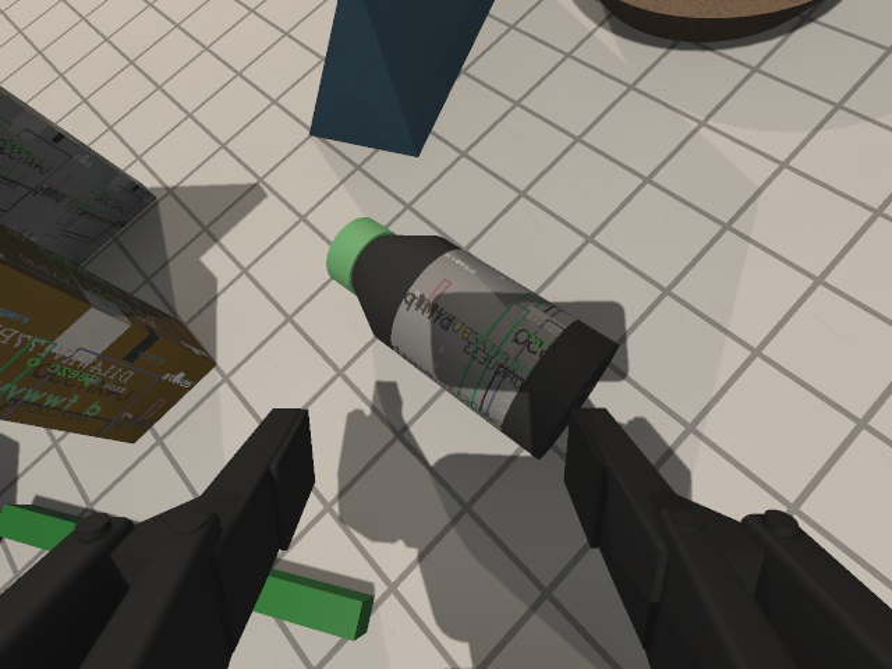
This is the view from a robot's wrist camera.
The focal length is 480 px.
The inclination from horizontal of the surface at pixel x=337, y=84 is 90°.
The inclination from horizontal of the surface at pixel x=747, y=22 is 57°.
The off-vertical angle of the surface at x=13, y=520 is 90°.
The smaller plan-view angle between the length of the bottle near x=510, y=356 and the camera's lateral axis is 39°.
